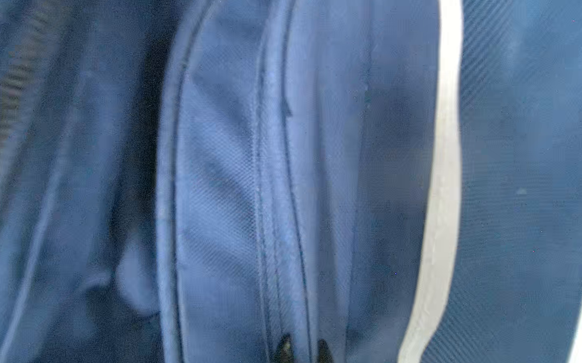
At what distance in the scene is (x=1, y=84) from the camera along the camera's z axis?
0.227 ft

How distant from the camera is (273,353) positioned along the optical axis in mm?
87

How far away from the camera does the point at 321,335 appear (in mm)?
89

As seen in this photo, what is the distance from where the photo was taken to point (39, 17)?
0.237ft

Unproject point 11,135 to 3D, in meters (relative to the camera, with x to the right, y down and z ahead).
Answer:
(-0.069, -0.010, 0.071)

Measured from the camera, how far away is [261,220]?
0.093m

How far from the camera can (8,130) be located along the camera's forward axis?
71mm

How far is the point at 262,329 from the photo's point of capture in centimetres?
9.2

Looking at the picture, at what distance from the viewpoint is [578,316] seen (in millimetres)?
125

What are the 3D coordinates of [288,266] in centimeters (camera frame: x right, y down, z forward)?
(-0.1, 2.5, 8.6)

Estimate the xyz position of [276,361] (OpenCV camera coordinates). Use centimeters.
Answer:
(-0.4, 5.1, 7.9)

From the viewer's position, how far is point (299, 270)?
0.085 m

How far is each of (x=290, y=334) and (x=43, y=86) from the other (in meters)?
0.094
